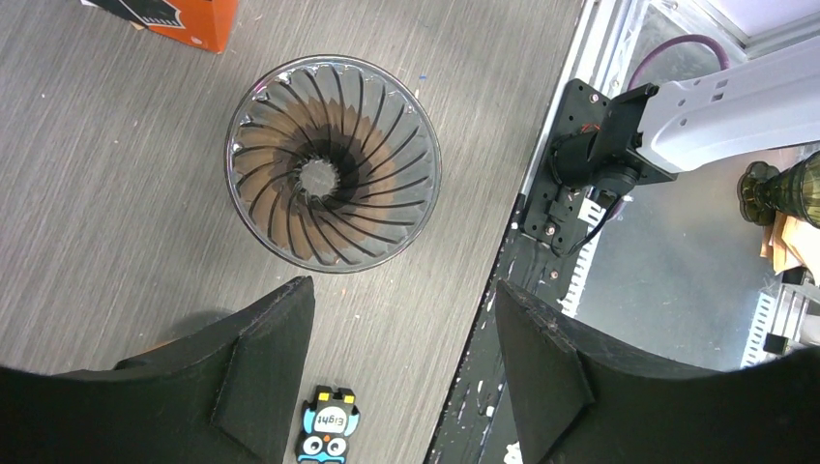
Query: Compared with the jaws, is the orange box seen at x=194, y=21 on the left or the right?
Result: left
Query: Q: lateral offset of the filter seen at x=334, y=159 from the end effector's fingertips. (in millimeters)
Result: 47 mm to the left
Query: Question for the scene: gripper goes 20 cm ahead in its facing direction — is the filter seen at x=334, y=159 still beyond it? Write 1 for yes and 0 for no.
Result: 0
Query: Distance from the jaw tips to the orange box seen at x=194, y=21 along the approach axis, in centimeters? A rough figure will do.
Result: 24 cm
